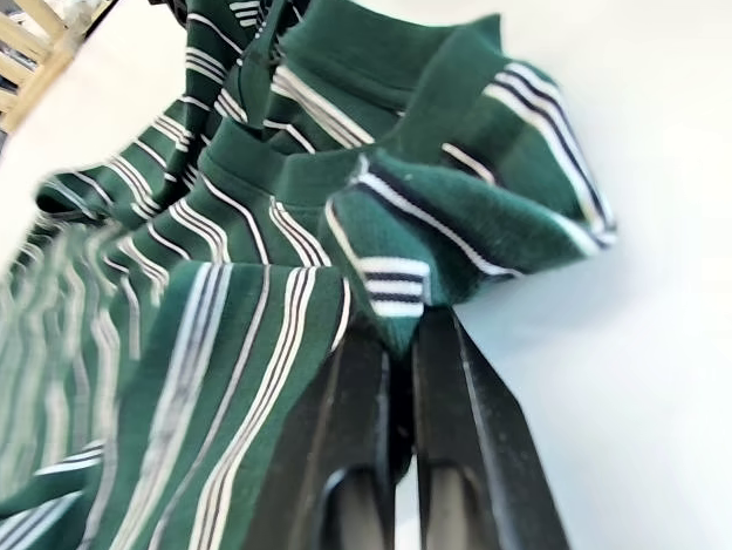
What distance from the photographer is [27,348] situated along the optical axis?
26.5 centimetres

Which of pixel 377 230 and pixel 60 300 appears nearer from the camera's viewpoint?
pixel 377 230

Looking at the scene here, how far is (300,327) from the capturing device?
0.123 m

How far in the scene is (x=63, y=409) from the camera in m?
0.214

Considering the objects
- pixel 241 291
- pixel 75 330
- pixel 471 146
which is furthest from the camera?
pixel 75 330

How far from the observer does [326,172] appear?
0.488 feet

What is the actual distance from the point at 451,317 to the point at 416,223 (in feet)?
0.071

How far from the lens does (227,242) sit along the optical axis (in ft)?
0.565

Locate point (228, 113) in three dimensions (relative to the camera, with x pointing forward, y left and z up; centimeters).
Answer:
(22.2, 8.2, 9.7)

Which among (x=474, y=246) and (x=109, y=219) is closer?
(x=474, y=246)

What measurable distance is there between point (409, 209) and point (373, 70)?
0.095 m

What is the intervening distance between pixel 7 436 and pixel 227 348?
228 millimetres

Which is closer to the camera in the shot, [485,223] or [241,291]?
[485,223]

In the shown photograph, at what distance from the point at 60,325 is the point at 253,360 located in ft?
0.678

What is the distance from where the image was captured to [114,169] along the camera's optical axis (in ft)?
0.903

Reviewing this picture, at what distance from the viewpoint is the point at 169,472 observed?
0.435 feet

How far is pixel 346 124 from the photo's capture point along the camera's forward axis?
149 millimetres

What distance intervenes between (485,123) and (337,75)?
86 millimetres

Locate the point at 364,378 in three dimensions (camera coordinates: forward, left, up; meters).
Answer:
(0.060, 0.000, -0.018)

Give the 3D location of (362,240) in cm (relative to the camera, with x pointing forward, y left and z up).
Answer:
(7.0, 0.1, 0.7)

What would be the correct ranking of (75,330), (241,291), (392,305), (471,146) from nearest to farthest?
(392,305), (471,146), (241,291), (75,330)

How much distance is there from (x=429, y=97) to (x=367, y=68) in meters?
0.046

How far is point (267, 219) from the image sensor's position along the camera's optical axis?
0.164 metres
